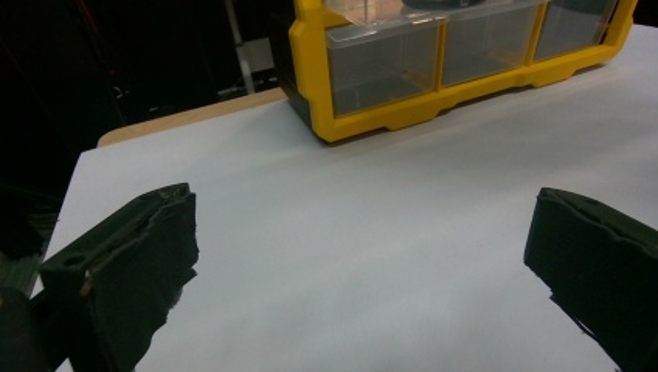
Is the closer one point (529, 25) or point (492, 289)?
point (492, 289)

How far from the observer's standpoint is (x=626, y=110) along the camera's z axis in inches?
12.93

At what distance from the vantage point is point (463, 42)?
32.8 centimetres

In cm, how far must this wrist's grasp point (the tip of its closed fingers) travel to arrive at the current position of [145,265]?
6.6

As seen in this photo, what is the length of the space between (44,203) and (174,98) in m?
0.753

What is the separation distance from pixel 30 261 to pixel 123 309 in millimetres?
1448

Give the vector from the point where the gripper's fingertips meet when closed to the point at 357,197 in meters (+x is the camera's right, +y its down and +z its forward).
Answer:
(0.013, 0.001, 0.153)

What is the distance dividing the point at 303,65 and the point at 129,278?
0.239m

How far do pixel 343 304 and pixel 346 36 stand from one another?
203mm

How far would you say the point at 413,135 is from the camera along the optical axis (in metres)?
0.332

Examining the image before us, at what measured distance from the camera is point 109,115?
1.225 meters

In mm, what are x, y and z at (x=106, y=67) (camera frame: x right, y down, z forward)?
(-1015, -543, 1521)

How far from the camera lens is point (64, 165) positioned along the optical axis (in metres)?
1.083

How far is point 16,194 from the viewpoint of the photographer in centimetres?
106.0

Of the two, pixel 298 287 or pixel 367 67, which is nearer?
pixel 298 287

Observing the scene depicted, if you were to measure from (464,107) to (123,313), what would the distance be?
1.217ft

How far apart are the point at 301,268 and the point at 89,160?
29.0 cm

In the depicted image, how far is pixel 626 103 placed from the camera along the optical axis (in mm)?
341

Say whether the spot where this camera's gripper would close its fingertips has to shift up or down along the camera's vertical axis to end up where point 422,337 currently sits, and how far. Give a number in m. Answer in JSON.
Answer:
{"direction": "down", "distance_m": 0.071}

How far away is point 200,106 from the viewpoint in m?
1.642

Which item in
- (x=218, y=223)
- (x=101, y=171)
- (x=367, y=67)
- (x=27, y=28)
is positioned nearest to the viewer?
(x=218, y=223)

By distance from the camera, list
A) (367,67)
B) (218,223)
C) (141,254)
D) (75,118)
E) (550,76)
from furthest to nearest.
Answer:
(75,118), (550,76), (367,67), (218,223), (141,254)

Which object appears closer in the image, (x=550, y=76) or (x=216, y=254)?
(x=216, y=254)

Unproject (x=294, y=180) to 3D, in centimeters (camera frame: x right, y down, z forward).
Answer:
(-3.0, -0.5, 29.2)

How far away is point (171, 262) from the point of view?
3.04 inches

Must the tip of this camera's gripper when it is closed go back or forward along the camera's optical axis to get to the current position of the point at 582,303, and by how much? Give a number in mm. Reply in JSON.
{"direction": "back", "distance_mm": 40}

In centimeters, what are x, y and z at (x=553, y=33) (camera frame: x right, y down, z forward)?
(24.6, -16.8, 36.6)
